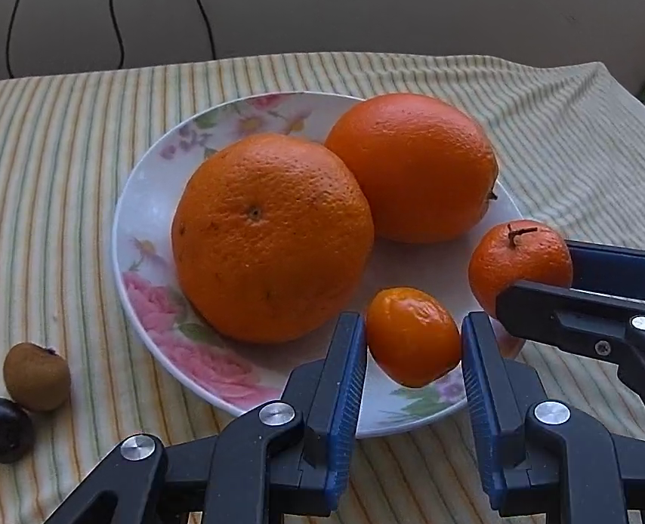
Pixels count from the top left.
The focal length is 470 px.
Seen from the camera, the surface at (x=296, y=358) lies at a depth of seventeen centimetres.
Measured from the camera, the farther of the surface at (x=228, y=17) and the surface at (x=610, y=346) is the surface at (x=228, y=17).
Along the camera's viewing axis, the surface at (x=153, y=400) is sixteen centimetres out.
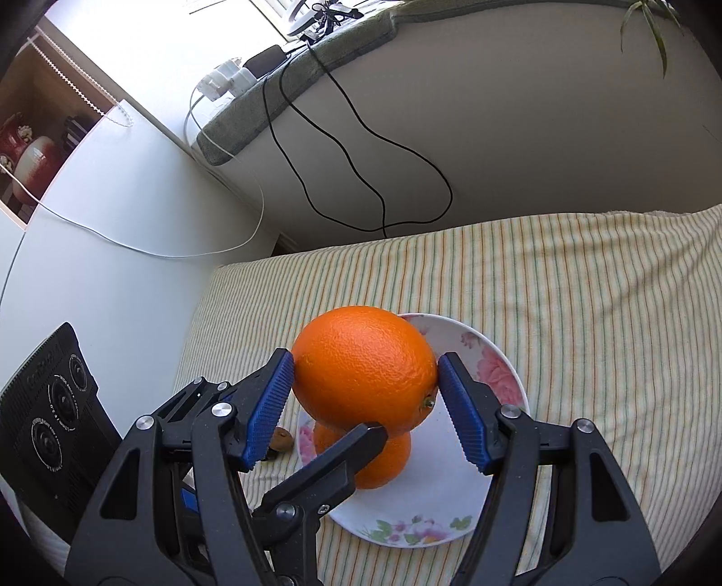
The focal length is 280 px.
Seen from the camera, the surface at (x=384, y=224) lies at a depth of fifty-one centimetres.
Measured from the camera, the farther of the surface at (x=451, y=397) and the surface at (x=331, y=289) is the surface at (x=331, y=289).
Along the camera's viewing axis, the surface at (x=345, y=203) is forty-eight centimetres out.
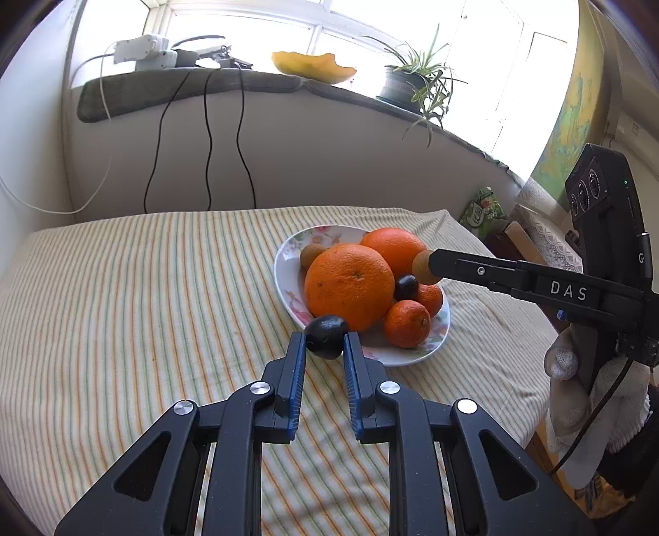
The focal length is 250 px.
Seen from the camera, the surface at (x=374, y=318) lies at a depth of nineteen centimetres.
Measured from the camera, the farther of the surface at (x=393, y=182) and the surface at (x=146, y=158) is the surface at (x=393, y=182).
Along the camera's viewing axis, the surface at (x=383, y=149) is fifty-four centimetres out.
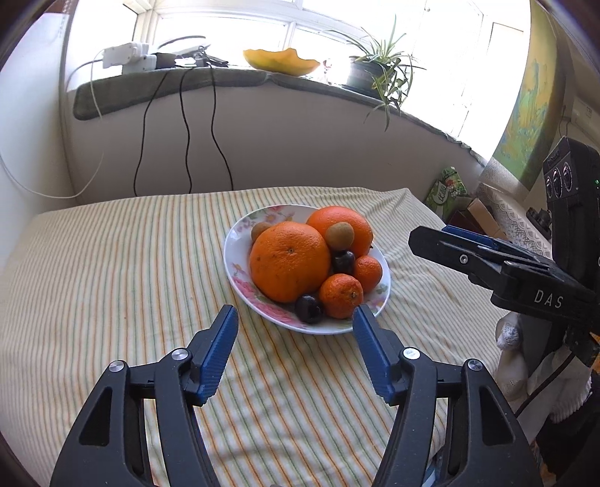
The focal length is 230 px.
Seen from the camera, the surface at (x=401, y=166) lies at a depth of sixty-seven centimetres.
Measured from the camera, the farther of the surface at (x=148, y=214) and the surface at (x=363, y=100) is the surface at (x=363, y=100).
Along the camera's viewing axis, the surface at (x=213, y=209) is thirty-one centimetres out.
